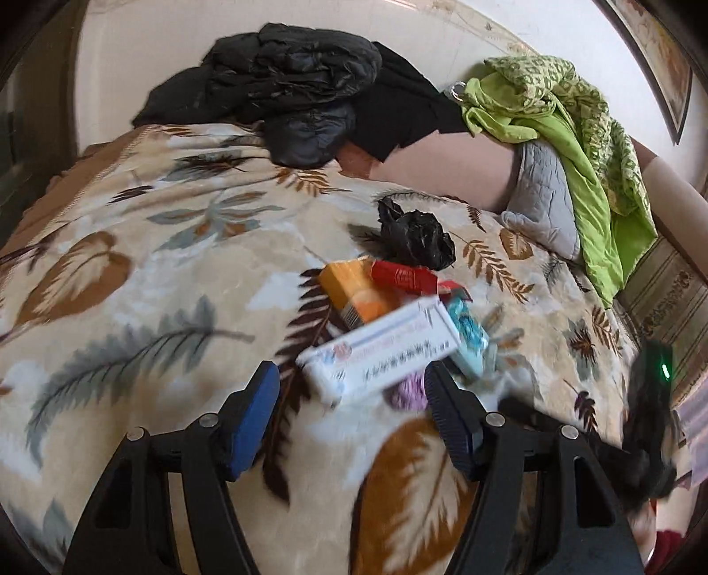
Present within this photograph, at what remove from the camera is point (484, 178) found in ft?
1.918

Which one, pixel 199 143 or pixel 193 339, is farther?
pixel 199 143

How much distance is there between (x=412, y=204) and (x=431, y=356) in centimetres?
35.8

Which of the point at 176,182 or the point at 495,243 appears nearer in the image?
the point at 176,182

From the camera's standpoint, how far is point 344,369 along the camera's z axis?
192 millimetres

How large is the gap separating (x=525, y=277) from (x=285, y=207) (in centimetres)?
42.5

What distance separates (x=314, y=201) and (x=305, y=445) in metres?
0.318

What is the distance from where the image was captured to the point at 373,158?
0.525 metres

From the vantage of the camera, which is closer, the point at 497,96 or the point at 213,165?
the point at 213,165

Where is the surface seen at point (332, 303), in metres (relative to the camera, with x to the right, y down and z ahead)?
(-0.019, 0.009, 0.259)

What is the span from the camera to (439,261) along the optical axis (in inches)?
12.19

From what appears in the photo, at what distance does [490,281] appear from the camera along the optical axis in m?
0.363

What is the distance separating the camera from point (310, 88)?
38.9 cm

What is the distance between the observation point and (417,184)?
1.886ft

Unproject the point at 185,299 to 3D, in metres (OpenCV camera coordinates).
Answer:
(-0.135, 0.004, 0.191)

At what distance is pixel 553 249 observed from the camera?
21.76 inches

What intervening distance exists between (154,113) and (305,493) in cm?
68.2
